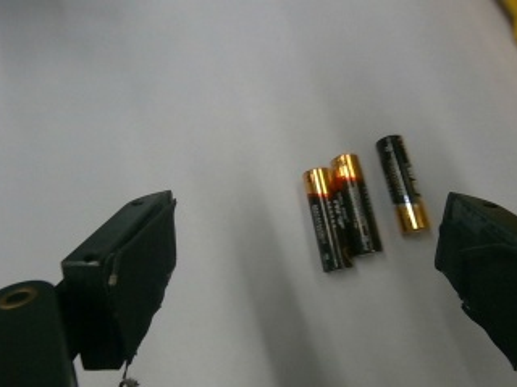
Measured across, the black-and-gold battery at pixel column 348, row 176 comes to 1.3 centimetres.
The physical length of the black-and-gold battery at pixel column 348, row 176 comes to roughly 4.9 centimetres.
